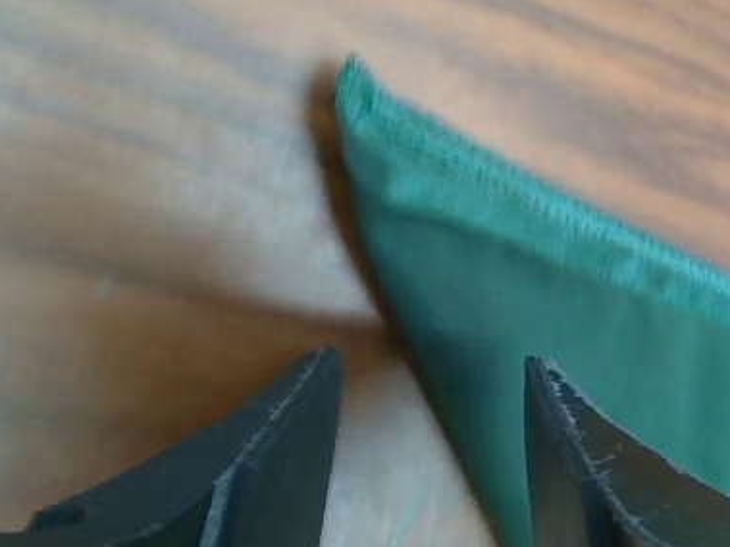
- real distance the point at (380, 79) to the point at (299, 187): 0.03 meters
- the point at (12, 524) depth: 0.14 meters
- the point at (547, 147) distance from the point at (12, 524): 0.13 meters
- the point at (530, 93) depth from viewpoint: 0.16 meters
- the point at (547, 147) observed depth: 0.17 meters
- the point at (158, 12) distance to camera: 0.14 meters
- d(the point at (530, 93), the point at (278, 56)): 0.06 meters
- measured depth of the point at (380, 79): 0.15 meters
